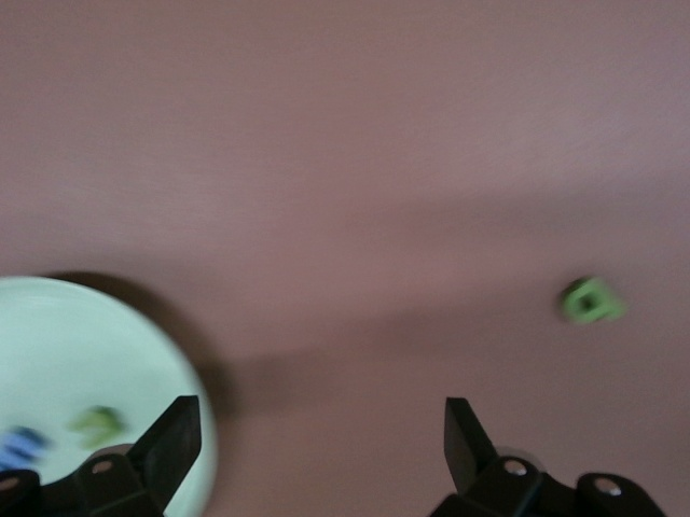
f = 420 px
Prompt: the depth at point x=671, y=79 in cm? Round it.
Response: 25 centimetres

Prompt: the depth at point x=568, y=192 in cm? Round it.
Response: 26 centimetres

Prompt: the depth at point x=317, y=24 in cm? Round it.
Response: 24 centimetres

